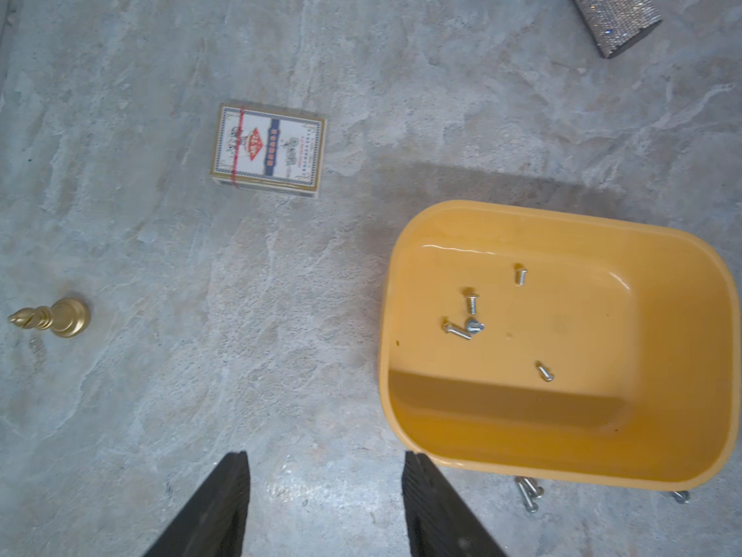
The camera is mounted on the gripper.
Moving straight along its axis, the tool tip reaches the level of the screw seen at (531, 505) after 4 inches.
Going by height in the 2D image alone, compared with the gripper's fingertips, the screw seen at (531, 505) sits lower.
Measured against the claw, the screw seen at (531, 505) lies right.
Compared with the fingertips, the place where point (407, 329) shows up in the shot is higher.
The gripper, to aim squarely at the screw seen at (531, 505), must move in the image down.
